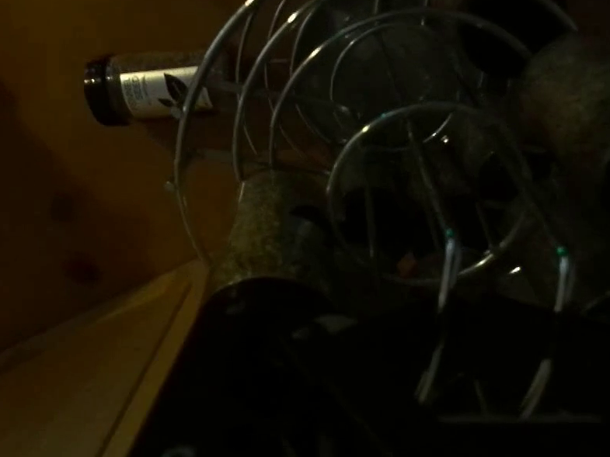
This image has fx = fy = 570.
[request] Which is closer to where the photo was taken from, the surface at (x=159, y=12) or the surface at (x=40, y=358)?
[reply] the surface at (x=159, y=12)
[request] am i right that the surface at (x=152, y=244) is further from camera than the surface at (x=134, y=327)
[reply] yes
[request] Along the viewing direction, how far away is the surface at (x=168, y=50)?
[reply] 377 mm
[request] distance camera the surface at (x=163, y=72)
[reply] 343 mm
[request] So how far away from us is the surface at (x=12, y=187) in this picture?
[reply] 441 mm
